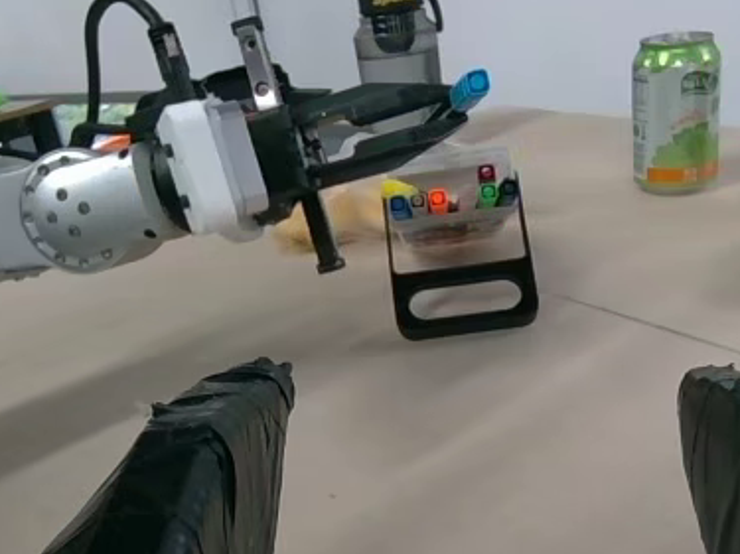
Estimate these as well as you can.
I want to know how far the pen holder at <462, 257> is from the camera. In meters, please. 0.418 meters
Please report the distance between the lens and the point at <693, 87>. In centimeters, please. 53.4 centimeters
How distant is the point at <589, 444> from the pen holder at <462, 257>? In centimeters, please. 14.2 centimeters
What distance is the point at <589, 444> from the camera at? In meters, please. 0.306 meters
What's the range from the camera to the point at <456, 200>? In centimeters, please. 40.8 centimeters
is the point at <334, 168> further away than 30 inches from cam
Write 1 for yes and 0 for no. 0
